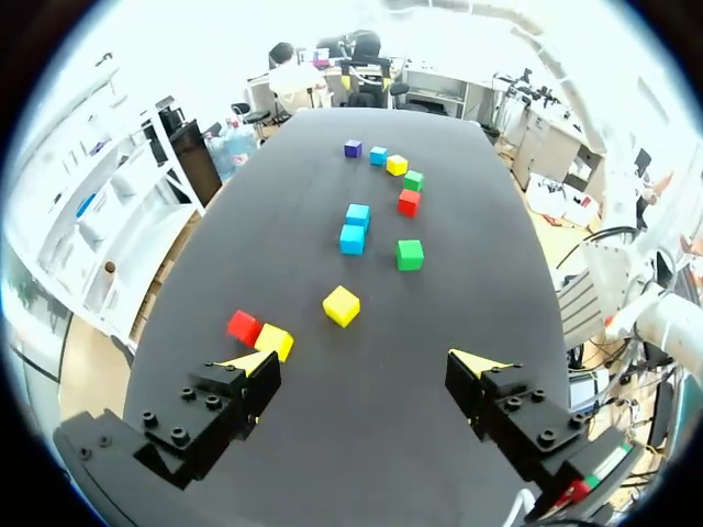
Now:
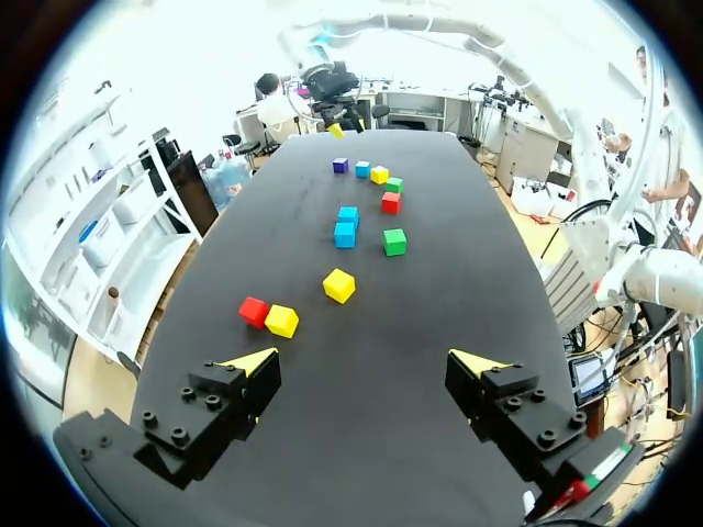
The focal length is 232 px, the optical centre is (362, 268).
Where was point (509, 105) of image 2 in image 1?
[533, 100]
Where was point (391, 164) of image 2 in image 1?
[410, 153]
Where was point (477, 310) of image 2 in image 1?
[490, 345]
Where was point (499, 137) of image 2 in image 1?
[519, 130]
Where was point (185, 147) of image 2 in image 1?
[189, 116]
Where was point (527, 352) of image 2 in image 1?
hidden
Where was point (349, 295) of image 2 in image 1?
[352, 319]
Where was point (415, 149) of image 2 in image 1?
[437, 138]
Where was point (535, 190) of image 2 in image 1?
[551, 190]
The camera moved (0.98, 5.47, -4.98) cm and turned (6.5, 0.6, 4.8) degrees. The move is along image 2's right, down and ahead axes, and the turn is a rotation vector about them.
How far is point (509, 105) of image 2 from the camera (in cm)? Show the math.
Match in image 1: (533, 100)
Lens distortion: too large to triangulate
Estimated depth: about 146.6 cm
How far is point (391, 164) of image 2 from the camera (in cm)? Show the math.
Match in image 1: (410, 153)
Lens distortion: too large to triangulate
Estimated depth: about 59.5 cm
